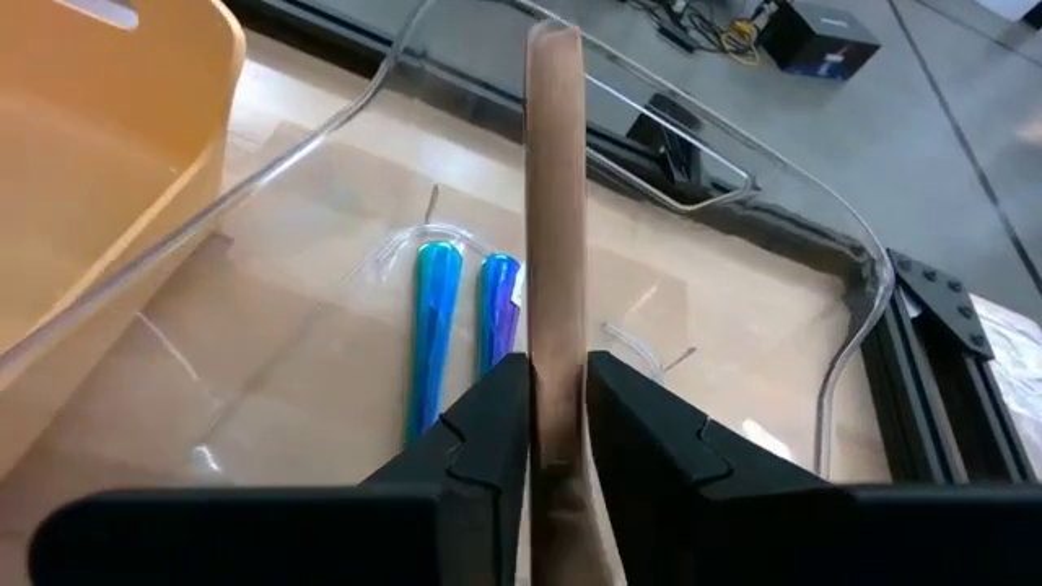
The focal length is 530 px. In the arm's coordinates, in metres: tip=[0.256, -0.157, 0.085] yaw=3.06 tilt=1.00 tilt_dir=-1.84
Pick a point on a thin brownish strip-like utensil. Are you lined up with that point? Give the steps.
Thin brownish strip-like utensil: at (554, 196)
Going straight down, the gripper lands at: (568, 383)
Gap right in the image ≈ -0.011 m
Gap up in the image ≈ 0.026 m
Image right, in the arm's axes = (cos(yaw), sin(yaw)) = (cos(3.06), sin(3.06)) = (-0.997, 0.082)
Image up, in the arm's axes = (-sin(yaw), cos(yaw)) = (-0.082, -0.997)
Move = gap right * image right + gap up * image up = -0.011 * (-0.997, 0.082) + 0.026 * (-0.082, -0.997) = (0.009, -0.027) m
Goal = tip + move = (0.256, -0.157) + (0.009, -0.027) = (0.265, -0.184) m
Length of the move = sqrt(0.009^2 + (-0.027)^2) = 0.028 m
Lined up (within 0.02 m)? 0.028 >= 0.02, so no
